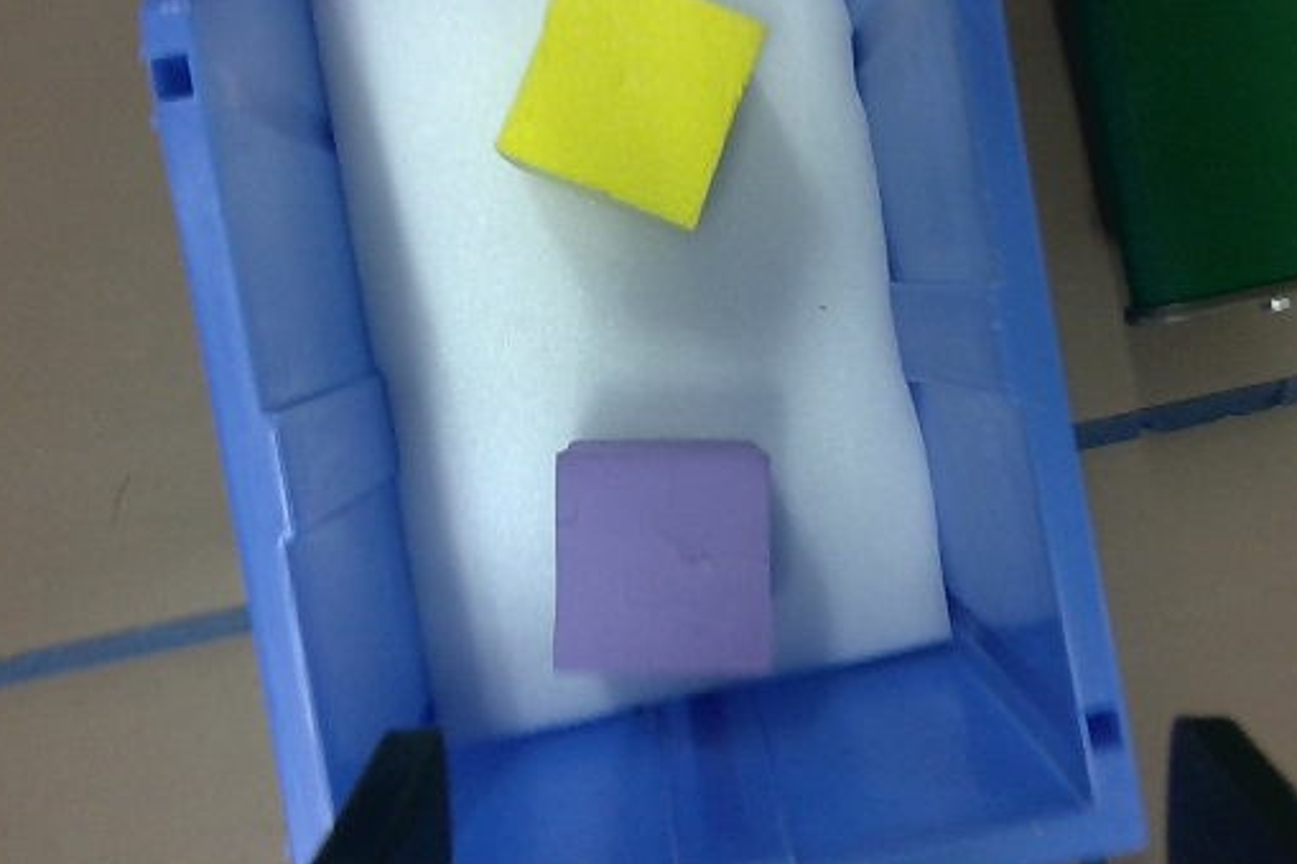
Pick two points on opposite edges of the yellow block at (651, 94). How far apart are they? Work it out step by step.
Actual span ≈ 5.9 cm
Opposite edges: (537, 50), (731, 126)
Span in pixels = √((731 - 537)² + (126 - 50)²) = 208 px
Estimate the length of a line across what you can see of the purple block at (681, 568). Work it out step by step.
Actual span ≈ 6.0 cm
Opposite edges: (556, 568), (770, 568)
Span in pixels = 770 - 556 = 214 px
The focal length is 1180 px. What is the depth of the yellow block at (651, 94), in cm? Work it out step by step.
Distance = focal length · actual span / span in pixels = 1180 · 5.9 / 208 = 33.5 cm
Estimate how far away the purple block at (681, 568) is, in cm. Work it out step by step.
Distance = focal length · actual span / span in pixels = 1180 · 6.0 / 214 = 33.1 cm
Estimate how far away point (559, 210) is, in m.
0.389
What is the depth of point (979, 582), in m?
0.361
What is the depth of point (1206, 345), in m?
0.415
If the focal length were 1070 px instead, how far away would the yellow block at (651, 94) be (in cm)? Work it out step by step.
Distance = focal length · actual span / span in pixels = 1070 · 5.9 / 208 = 30.4 cm
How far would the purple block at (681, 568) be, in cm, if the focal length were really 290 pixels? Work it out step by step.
Distance = focal length · actual span / span in pixels = 290 · 6.0 / 214 = 8.1 cm
